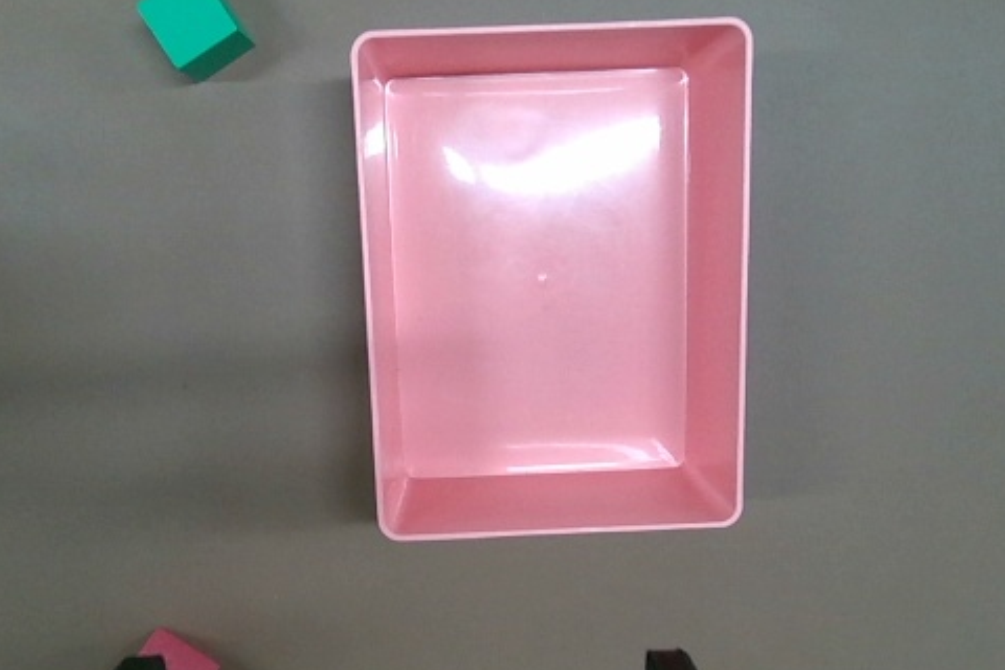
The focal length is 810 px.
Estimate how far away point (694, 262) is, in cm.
59.1
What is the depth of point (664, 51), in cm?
53.9
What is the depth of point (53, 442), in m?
0.628
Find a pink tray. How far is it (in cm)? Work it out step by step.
Pixel: (553, 34)
Endpoints: (550, 25), (567, 533)
Span in the image = sqrt((567 - 550)^2 + (533 - 25)^2) = 508 px
Actual span ≈ 32.8 cm
Distance = focal length * actual span / span in the image = 810 * 32.8 / 508 = 52.3 cm
